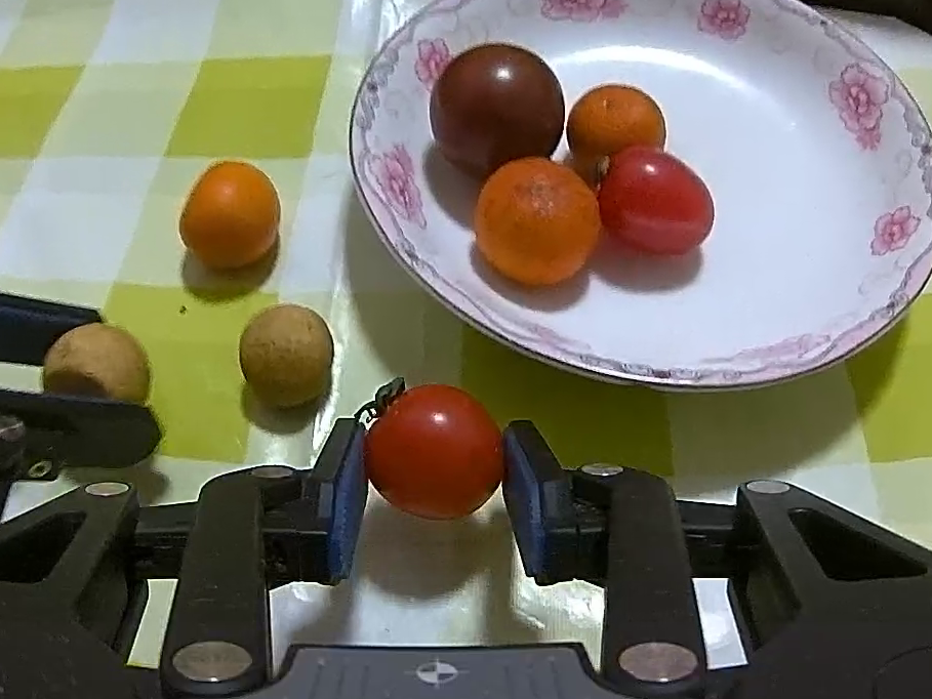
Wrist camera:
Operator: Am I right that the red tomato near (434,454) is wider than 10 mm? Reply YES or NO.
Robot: YES
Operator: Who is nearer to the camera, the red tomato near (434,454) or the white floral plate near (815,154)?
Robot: The red tomato is closer.
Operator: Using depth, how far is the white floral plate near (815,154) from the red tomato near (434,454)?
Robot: About 0.178 m, straight-line.
